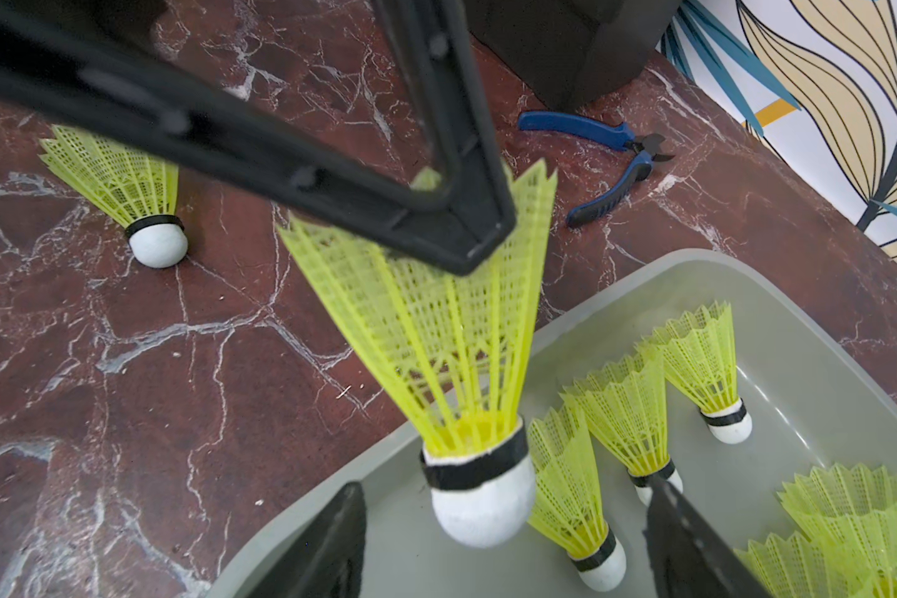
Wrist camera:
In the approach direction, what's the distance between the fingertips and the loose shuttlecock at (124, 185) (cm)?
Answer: Estimated 16.6 centimetres.
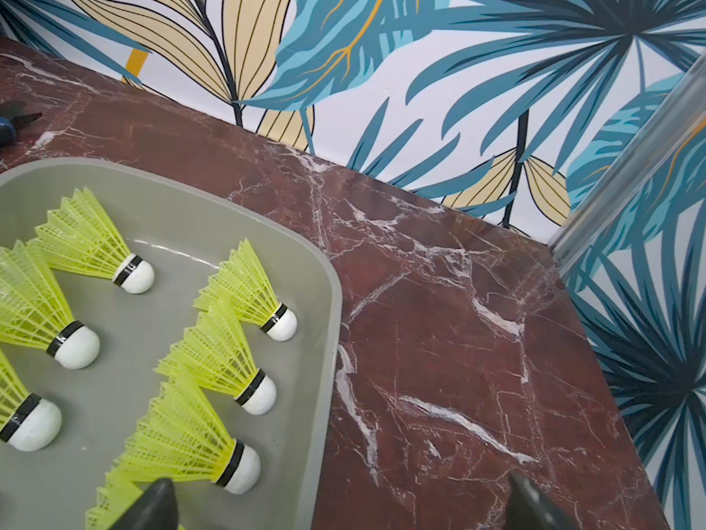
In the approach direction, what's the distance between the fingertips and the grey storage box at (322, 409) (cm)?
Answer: Estimated 12.3 centimetres.
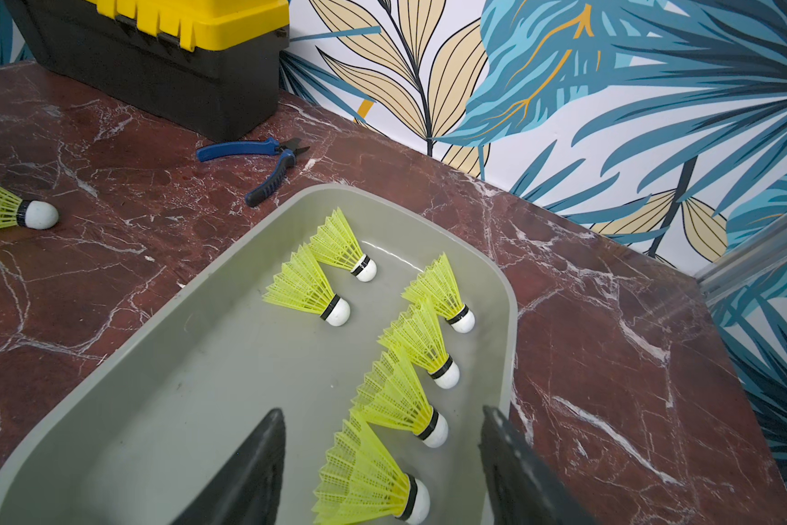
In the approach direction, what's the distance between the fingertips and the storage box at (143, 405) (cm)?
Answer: Estimated 9.0 centimetres.
